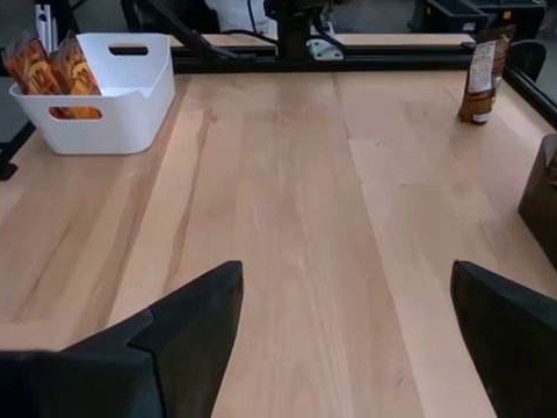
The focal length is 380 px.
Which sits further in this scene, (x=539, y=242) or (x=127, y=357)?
(x=539, y=242)

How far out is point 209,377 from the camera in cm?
8.3

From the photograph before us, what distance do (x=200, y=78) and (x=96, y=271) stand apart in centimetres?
39.8

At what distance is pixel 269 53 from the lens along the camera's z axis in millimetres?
677

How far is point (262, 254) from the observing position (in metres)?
0.357

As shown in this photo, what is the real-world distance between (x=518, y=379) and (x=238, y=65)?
2.118 feet

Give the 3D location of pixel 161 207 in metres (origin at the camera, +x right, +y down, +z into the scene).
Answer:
(-0.122, -0.002, 0.412)

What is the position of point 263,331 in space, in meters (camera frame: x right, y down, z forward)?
(-0.011, 0.097, 0.301)

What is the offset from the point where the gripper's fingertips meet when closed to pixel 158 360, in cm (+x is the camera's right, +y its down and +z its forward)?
(-3.9, 0.5, -4.7)

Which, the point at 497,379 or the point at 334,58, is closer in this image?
the point at 497,379

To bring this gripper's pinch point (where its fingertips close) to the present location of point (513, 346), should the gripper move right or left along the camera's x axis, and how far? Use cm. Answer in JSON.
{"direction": "right", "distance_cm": 2.9}

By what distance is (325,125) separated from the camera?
0.520 m

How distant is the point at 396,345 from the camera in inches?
11.24

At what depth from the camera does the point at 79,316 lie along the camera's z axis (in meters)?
0.319

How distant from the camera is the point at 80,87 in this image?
1.478 ft

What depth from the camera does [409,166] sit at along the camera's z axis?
0.448 metres

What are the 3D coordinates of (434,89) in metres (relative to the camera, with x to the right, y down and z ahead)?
(0.256, -0.195, 0.596)

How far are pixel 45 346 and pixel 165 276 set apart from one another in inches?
3.88

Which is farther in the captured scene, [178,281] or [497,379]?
[178,281]

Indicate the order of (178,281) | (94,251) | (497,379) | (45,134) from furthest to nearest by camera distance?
(45,134)
(94,251)
(178,281)
(497,379)

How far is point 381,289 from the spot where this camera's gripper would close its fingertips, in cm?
23.2

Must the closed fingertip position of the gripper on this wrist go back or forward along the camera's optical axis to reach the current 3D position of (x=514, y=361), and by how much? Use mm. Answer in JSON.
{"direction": "back", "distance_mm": 34}

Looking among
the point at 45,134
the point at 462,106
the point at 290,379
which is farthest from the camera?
the point at 462,106

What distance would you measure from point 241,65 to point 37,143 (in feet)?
1.059

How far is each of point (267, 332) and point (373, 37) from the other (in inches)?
25.90

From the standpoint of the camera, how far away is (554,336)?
0.063m

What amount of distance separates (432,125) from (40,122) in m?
0.493
